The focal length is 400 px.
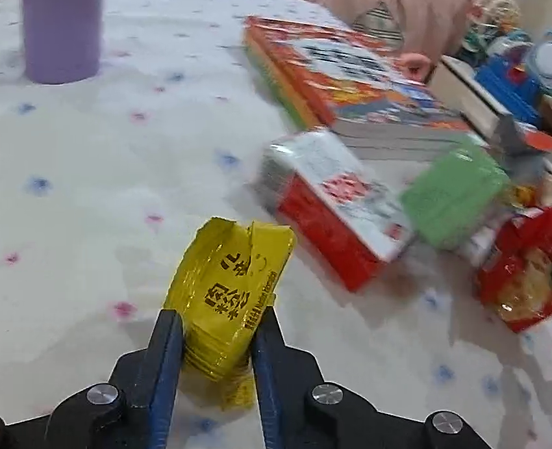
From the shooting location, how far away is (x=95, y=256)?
0.164 metres

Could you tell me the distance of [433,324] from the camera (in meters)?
0.197

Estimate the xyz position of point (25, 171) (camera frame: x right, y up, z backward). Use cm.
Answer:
(-13.2, 2.8, -18.1)

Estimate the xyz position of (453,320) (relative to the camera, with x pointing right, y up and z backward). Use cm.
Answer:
(10.0, -5.2, -20.3)

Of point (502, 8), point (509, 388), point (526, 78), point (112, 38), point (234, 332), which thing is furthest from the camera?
point (502, 8)

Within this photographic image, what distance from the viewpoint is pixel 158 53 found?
30.6 centimetres

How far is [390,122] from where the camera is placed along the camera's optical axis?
0.904ft

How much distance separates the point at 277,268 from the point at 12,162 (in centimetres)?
16.6

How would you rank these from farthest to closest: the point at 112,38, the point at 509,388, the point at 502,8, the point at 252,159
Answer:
the point at 502,8
the point at 112,38
the point at 252,159
the point at 509,388

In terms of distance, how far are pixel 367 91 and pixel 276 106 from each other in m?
0.074

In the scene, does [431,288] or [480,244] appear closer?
[431,288]

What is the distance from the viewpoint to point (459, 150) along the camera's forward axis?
17.7cm

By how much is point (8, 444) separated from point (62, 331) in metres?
0.084

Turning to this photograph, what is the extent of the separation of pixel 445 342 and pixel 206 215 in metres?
0.142

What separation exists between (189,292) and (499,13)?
160.3 cm

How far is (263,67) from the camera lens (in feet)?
1.057

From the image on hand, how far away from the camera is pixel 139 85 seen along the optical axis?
0.265m

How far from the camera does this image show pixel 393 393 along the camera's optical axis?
0.534 feet

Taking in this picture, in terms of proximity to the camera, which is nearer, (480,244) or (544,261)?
(544,261)

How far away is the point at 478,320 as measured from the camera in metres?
0.209

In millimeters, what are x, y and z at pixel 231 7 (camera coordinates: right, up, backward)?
(-46, 264, -437)

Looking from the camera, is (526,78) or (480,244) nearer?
(480,244)

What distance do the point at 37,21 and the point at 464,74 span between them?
1.384 m
